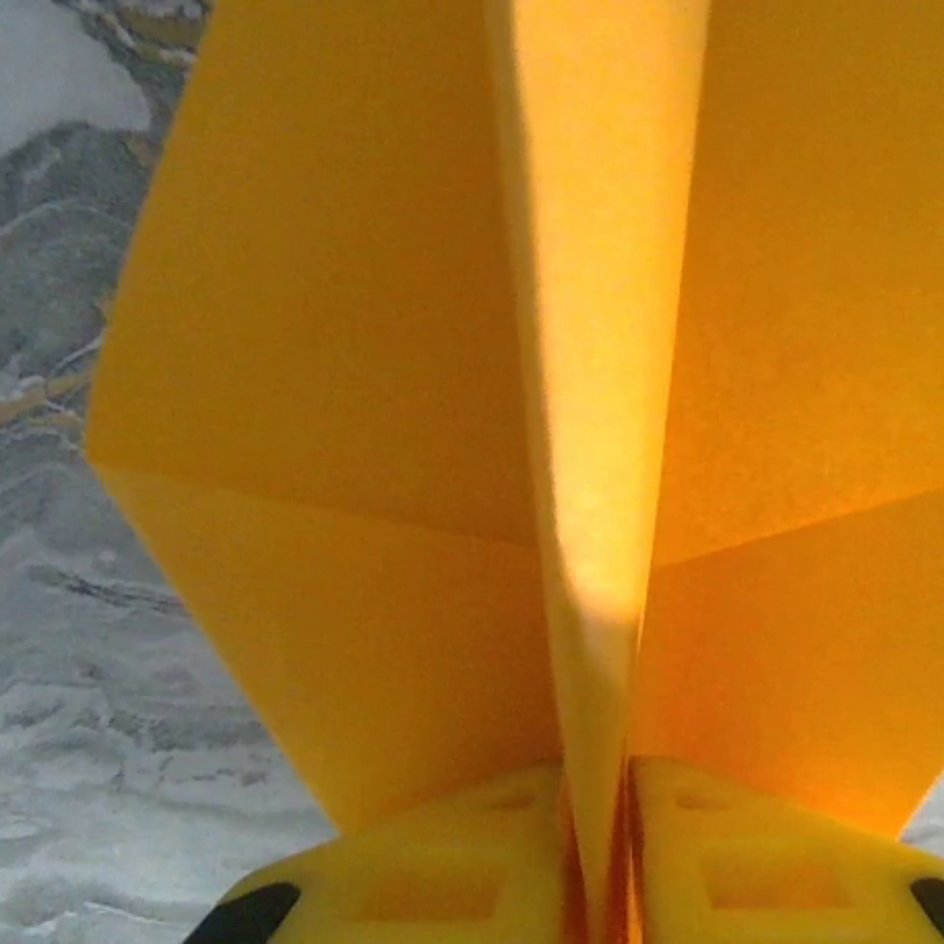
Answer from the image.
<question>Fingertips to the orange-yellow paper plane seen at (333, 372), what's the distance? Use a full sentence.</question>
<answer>From the fingertips, the distance to the orange-yellow paper plane seen at (333, 372) comes to 2.2 in.</answer>
